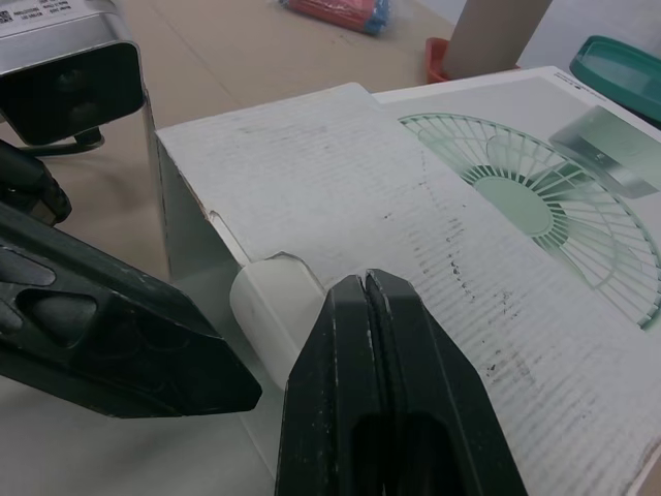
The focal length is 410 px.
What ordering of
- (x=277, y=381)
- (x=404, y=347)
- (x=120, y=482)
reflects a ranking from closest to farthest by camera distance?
1. (x=404, y=347)
2. (x=277, y=381)
3. (x=120, y=482)

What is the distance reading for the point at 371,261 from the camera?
110 mm

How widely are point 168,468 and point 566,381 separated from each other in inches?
4.89

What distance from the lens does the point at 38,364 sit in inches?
2.73

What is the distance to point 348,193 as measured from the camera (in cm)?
12.5

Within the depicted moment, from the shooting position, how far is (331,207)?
0.393 ft

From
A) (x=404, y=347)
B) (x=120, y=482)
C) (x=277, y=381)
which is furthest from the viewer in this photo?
(x=120, y=482)

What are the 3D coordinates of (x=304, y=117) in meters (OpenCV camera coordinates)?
(-0.010, -0.048, 0.147)

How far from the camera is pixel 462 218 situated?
12.9 centimetres

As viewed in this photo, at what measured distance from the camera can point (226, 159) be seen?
0.12 m

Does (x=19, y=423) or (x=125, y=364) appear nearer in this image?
(x=125, y=364)

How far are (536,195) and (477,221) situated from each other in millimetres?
34

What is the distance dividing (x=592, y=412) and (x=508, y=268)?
4.2 cm

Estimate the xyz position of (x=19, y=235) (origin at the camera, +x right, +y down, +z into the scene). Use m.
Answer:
(-0.055, -0.003, 0.071)

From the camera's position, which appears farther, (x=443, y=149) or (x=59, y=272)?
(x=443, y=149)

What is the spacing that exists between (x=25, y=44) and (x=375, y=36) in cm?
40.5

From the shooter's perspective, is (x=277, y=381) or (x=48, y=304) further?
(x=277, y=381)

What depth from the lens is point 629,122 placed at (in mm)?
211

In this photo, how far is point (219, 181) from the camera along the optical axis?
0.383 ft

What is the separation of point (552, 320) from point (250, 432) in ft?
0.35

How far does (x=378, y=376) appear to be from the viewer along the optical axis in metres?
0.06

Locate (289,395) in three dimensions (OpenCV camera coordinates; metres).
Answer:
(-0.007, 0.024, 0.066)

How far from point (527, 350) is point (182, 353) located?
8.1 centimetres
